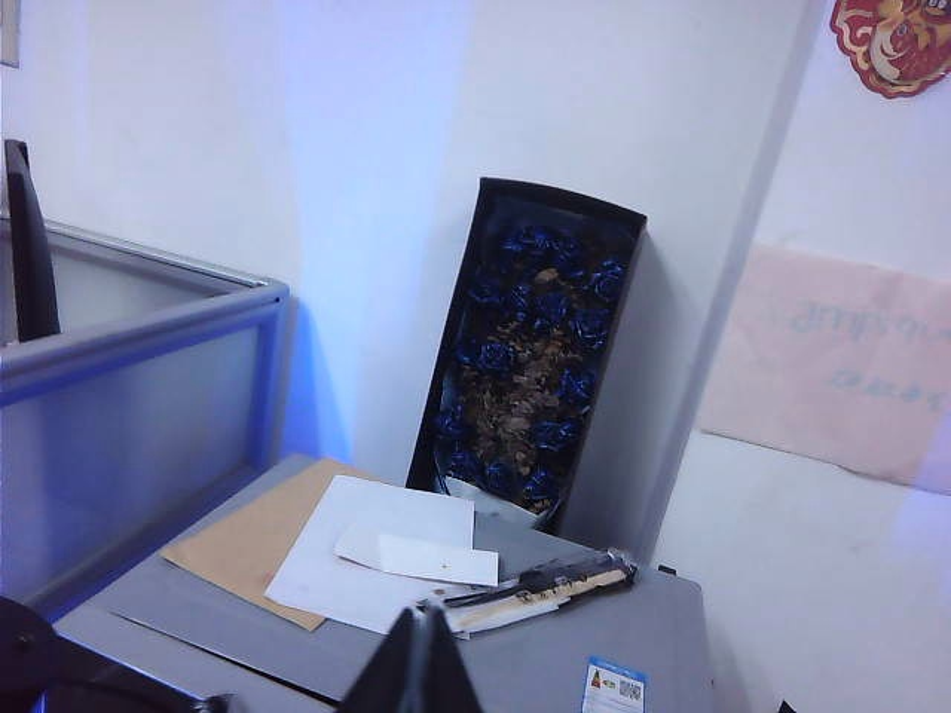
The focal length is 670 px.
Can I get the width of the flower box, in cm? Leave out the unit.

21.1

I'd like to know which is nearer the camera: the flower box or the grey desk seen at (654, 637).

grey desk

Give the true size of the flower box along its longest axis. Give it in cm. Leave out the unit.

39.3

